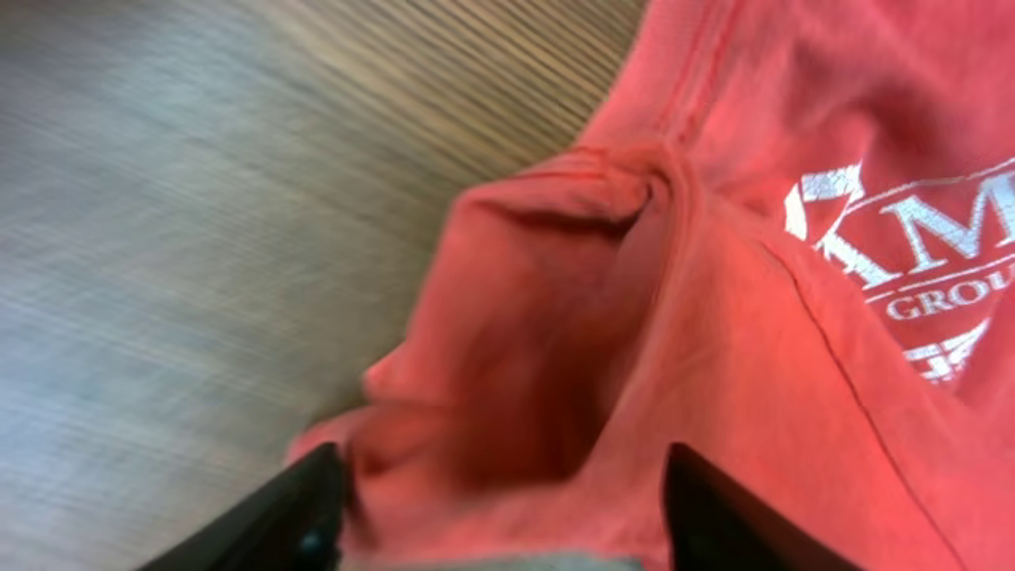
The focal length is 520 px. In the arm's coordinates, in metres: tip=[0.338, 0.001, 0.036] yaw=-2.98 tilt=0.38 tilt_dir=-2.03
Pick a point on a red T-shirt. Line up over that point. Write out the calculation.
Red T-shirt: at (717, 287)
Where the gripper would land: (468, 392)
Gap right in the image: about 0.063 m
Gap up in the image: about 0.027 m
Image right, in the arm's axes = (cos(yaw), sin(yaw)) = (cos(-2.98), sin(-2.98)) = (-0.987, -0.161)
Image up, in the arm's axes = (-sin(yaw), cos(yaw)) = (0.161, -0.987)
Move = gap right * image right + gap up * image up = 0.063 * (-0.987, -0.161) + 0.027 * (0.161, -0.987) = (-0.058, -0.037) m
Target = tip + move = (0.338, 0.001) + (-0.058, -0.037) = (0.280, -0.036) m
Distance to move = sqrt((-0.058)^2 + (-0.037)^2) = 0.069 m
Lined up to begin with (within 0.02 m)? 0.069 >= 0.02, so no
